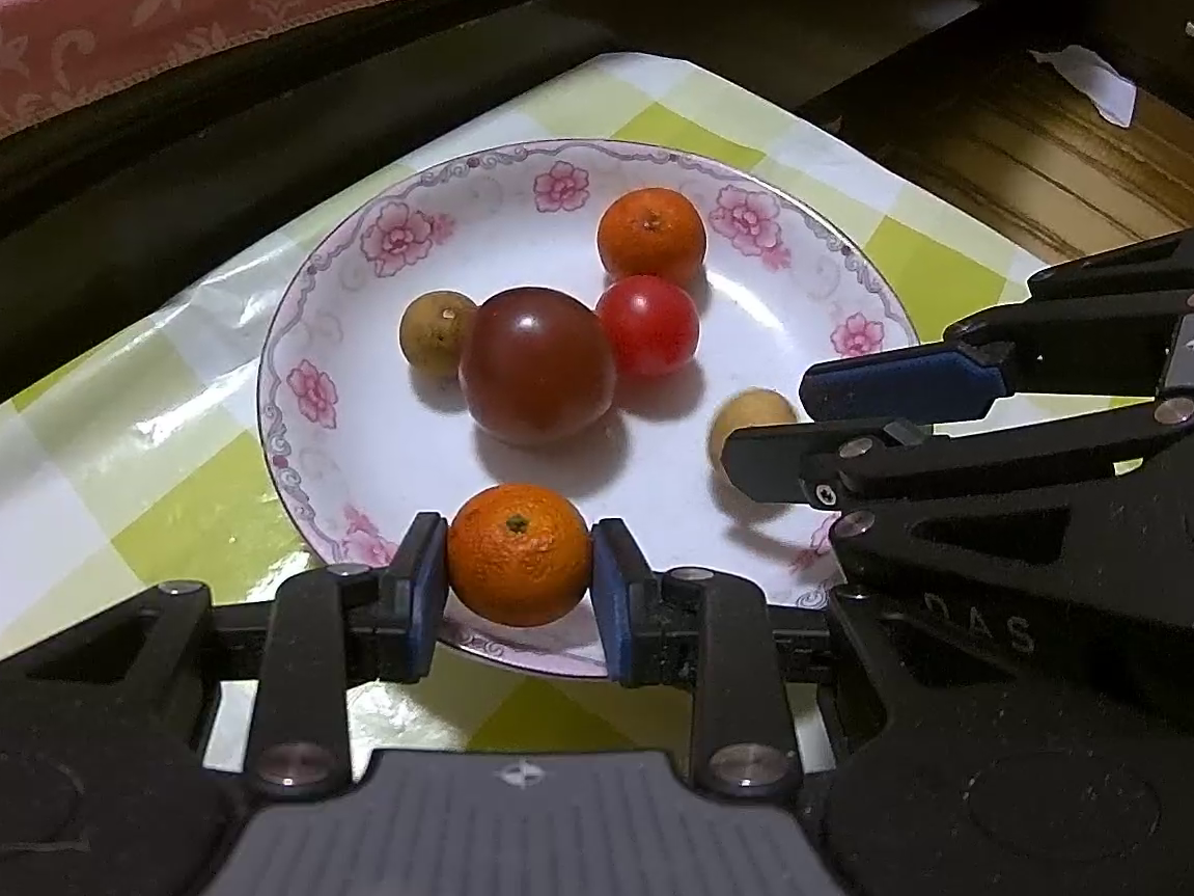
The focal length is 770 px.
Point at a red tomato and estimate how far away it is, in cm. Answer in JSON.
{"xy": [650, 327], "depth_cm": 20.9}
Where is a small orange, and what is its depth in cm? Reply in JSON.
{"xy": [518, 552], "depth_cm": 13.8}
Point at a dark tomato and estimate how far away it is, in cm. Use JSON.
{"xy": [538, 365], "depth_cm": 18.9}
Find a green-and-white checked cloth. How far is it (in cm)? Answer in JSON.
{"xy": [28, 506], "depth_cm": 19.8}
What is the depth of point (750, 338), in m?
0.235
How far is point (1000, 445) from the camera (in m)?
0.102
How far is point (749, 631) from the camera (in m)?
0.086
